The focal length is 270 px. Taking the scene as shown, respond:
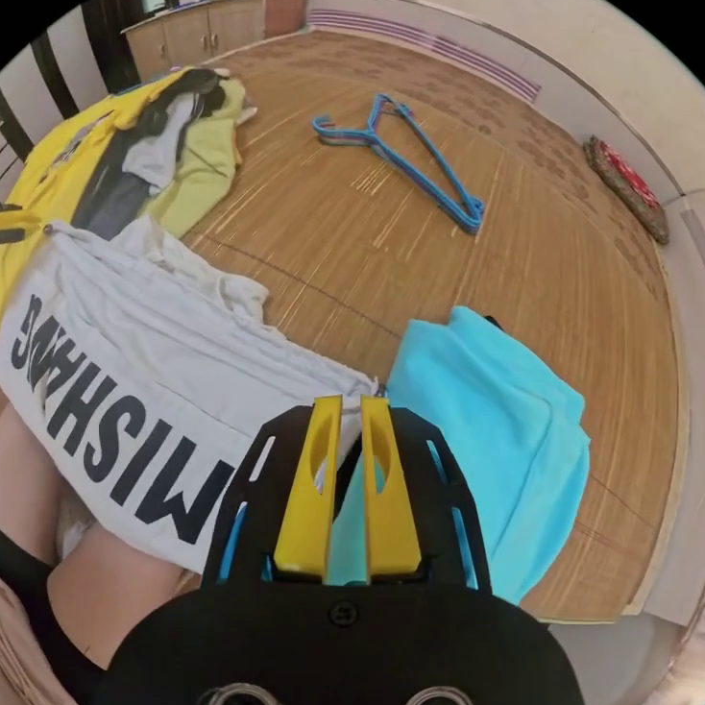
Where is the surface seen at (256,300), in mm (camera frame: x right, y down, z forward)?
(-104, -60, 284)

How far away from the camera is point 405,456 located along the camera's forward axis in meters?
0.082

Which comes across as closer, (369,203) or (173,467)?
(173,467)

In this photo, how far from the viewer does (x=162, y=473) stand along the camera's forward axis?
0.692ft

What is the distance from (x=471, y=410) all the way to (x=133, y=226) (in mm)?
431

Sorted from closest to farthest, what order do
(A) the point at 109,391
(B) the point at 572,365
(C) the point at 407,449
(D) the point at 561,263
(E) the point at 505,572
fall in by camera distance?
(C) the point at 407,449 < (E) the point at 505,572 < (A) the point at 109,391 < (B) the point at 572,365 < (D) the point at 561,263

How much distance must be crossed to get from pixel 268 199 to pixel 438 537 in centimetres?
43.3

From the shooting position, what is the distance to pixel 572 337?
399 mm

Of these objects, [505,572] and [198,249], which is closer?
[505,572]

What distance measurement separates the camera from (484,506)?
0.166 meters

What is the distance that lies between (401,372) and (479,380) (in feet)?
0.192

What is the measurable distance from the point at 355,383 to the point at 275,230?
23.5cm

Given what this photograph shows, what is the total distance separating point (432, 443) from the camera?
0.089 metres

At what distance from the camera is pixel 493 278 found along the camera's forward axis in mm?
393

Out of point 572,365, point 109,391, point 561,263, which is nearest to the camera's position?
point 109,391

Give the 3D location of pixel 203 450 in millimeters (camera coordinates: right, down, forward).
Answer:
(-150, 93, 229)

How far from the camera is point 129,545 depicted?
0.176m

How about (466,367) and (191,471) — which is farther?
(191,471)

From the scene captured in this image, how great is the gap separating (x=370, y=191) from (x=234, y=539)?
0.466 m

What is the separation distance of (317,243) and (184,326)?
197mm

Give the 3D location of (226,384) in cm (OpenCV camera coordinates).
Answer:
(-13.1, 3.0, 25.9)

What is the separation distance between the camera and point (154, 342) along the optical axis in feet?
0.845

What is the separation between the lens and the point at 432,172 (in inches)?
17.40
